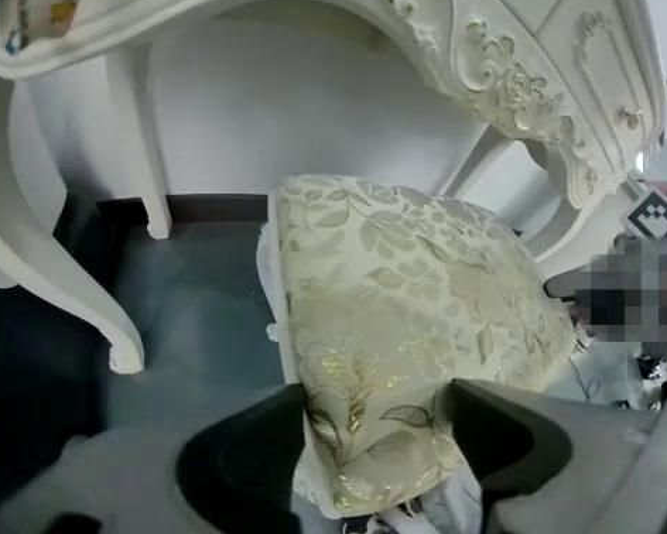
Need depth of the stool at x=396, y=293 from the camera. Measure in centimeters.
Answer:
10.0 centimeters.
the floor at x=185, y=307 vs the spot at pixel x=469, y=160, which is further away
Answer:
The spot at pixel x=469, y=160.
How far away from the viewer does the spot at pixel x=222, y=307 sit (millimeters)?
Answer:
510 millimeters.
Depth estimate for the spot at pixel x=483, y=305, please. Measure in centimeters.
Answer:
10.6 centimeters.
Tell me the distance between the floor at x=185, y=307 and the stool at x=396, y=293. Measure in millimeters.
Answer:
558 millimeters.
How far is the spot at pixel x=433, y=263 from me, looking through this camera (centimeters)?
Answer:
11.1 centimeters.
